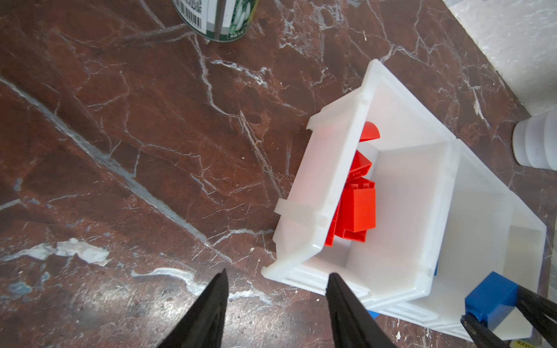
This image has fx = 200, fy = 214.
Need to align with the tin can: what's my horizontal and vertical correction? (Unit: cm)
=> The move is 4.4 cm to the left and 12.0 cm up.
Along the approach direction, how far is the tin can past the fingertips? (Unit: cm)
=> Around 13.1 cm forward.
